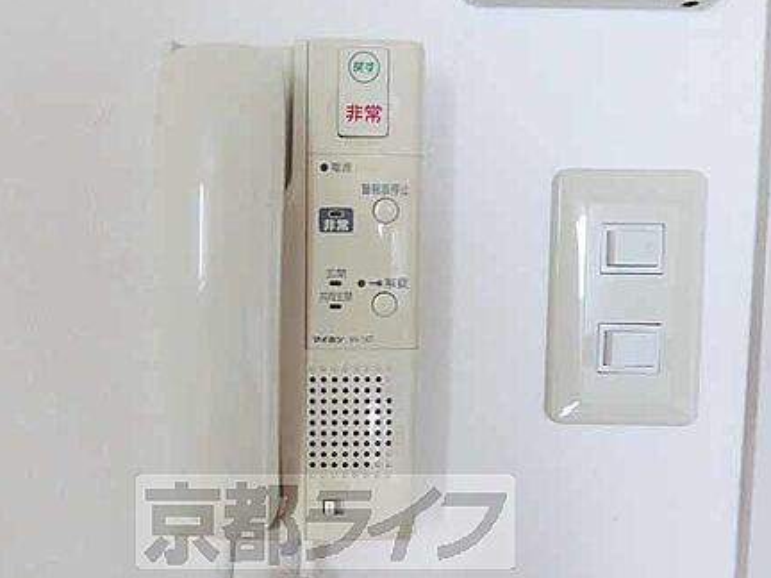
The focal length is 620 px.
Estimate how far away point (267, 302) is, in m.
0.226
